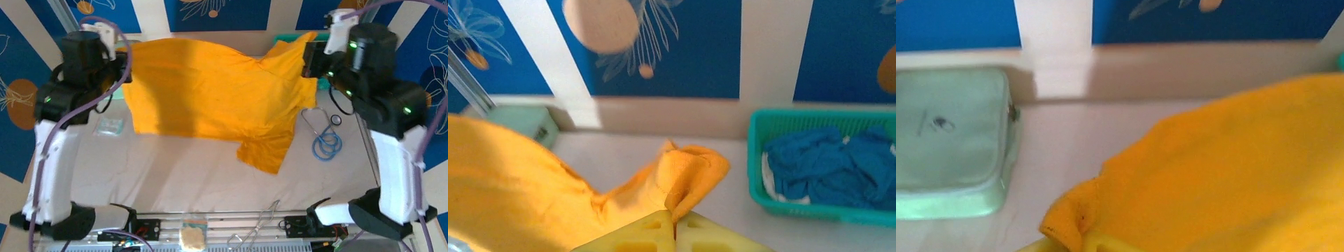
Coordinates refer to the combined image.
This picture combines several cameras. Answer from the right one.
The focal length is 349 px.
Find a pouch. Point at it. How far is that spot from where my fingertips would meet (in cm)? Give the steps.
Where the fingertips would meet: at (1079, 249), depth ≈ 9.4 cm
Pouch: at (937, 144), depth ≈ 54.3 cm
Forward = object depth - fingertip depth = 54.3 - 9.4 = 44.9 cm
Right of the fingertips ≈ -21.6 cm
Down from the fingertips ≈ 0.3 cm
Total distance = sqrt(forward^2 + right^2 + down^2) = sqrt(44.9^2 + (-21.6)^2 + 0.3^2) = 49.8 cm
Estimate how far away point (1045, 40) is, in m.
0.600
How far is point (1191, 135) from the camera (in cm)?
15.2
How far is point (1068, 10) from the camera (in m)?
0.554
